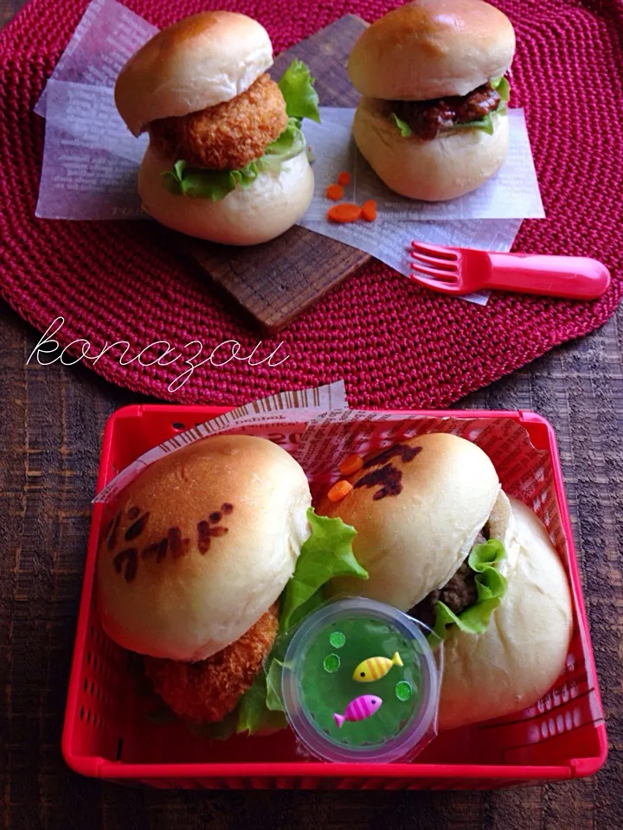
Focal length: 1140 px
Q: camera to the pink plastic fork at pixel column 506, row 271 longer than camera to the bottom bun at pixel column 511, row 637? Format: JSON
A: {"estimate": true}
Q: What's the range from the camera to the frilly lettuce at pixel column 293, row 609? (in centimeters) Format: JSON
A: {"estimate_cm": 34.6}
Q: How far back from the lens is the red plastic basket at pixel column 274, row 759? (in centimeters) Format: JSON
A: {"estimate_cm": 37.0}
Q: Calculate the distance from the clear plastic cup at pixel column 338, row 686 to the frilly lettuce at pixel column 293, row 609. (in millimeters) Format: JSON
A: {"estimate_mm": 29}
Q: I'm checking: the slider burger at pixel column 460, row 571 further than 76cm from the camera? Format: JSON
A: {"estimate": false}
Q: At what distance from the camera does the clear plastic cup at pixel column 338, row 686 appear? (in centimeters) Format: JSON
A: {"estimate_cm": 33.0}
